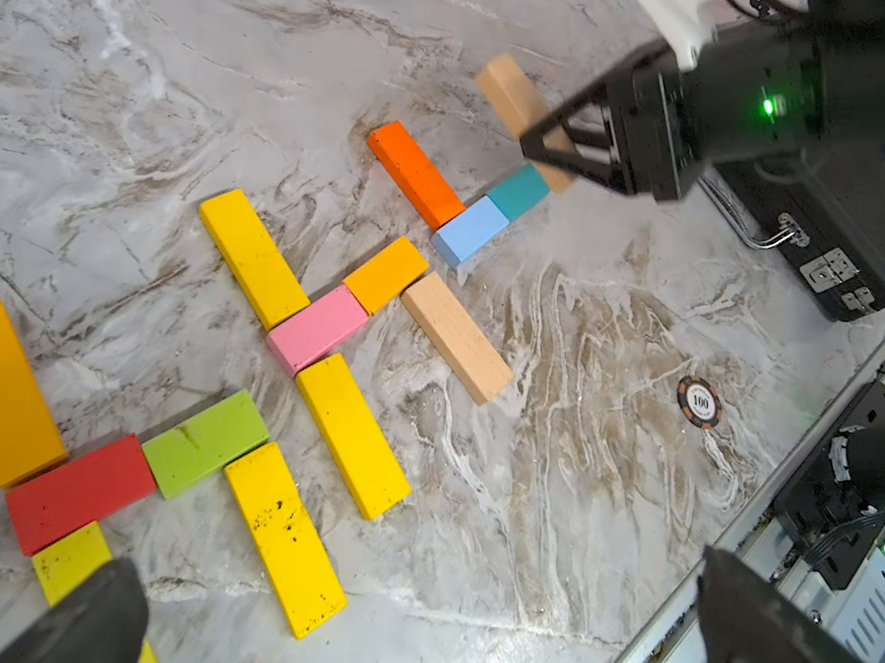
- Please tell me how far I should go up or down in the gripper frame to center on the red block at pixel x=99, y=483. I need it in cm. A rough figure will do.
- Down: 13 centimetres.
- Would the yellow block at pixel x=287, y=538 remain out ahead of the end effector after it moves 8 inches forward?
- Nope.
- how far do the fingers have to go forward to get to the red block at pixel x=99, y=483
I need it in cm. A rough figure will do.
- 14 centimetres.
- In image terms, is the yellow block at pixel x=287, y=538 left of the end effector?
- Yep.
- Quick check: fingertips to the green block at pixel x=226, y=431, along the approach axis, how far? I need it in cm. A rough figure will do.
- 18 centimetres.
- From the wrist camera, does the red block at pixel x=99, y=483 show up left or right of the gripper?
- Left.
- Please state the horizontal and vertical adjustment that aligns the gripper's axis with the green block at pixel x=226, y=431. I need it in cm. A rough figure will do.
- Left: 11 centimetres and down: 13 centimetres.
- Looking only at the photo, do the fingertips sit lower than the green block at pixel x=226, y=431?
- Yep.
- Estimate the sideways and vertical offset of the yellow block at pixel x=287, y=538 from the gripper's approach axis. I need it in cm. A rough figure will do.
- Left: 7 centimetres and down: 17 centimetres.
